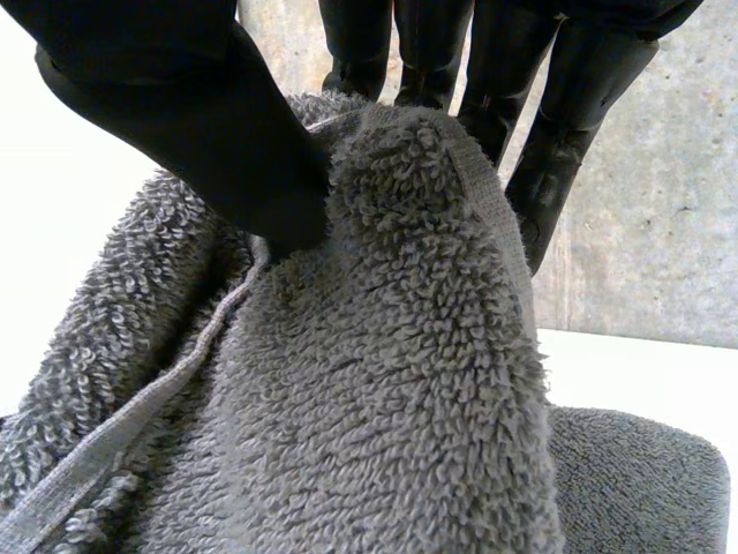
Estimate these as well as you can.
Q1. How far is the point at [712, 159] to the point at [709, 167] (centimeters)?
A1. Best guess: 0.9 cm.

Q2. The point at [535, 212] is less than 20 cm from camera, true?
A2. yes

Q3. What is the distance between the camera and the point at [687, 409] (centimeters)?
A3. I'd say 41.5 cm.

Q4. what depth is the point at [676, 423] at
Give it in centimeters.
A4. The point at [676, 423] sits about 39.4 cm away.

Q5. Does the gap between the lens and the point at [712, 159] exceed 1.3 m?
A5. no

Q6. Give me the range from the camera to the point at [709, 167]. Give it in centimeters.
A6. It's roughly 51.1 cm from the lens.

